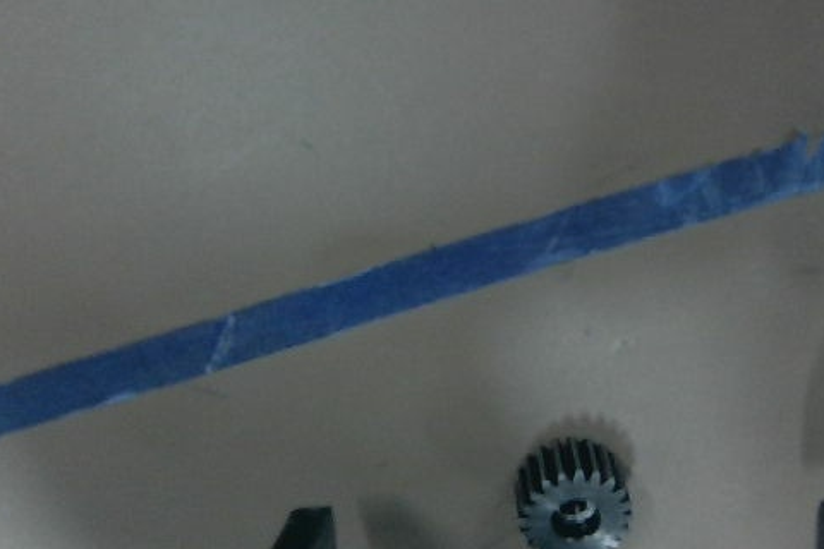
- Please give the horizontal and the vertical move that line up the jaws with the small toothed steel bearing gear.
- Left: 0.1cm, then up: 1.1cm
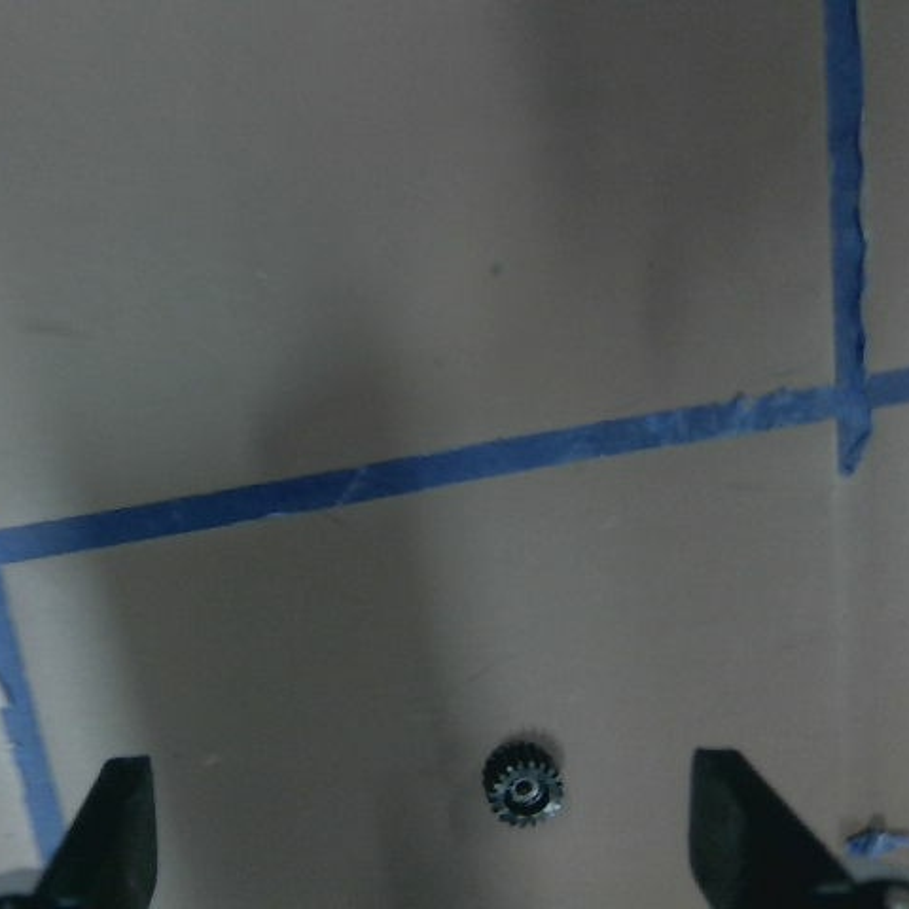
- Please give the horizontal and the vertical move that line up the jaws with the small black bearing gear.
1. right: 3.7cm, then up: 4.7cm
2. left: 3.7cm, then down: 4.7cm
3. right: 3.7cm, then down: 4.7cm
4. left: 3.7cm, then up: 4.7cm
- 3
